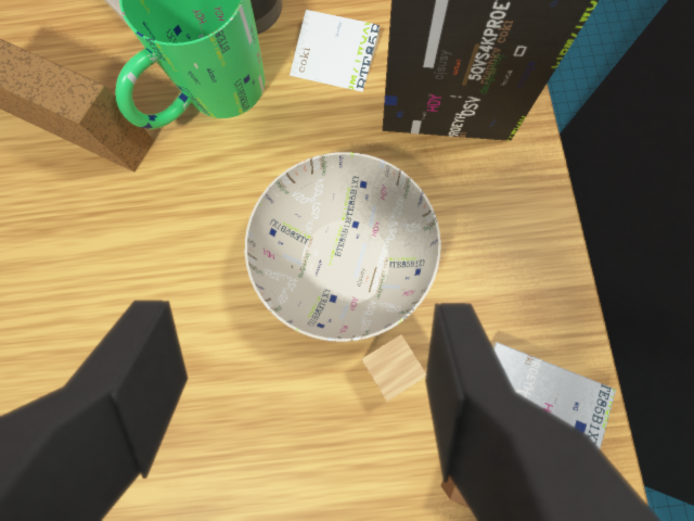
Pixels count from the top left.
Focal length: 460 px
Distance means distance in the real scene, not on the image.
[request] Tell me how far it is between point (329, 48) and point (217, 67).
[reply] 108 millimeters
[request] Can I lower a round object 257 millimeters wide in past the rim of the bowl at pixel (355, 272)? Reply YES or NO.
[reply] NO
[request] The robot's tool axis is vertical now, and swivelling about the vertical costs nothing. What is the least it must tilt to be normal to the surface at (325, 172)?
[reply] 70°
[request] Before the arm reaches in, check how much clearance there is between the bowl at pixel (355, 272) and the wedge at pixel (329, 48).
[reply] 94 millimeters
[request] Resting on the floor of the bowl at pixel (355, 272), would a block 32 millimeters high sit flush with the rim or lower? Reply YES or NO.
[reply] YES
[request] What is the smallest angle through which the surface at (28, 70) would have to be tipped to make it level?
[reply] 0°
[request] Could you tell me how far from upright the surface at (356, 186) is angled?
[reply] 31°
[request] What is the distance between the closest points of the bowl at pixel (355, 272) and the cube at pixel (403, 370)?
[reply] 11 millimeters
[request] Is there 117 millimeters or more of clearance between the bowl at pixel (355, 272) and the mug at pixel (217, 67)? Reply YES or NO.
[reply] NO
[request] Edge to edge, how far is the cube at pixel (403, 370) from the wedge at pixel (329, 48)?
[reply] 197 millimeters
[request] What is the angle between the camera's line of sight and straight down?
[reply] 14°
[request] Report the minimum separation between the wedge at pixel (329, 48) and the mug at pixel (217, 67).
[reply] 20 millimeters
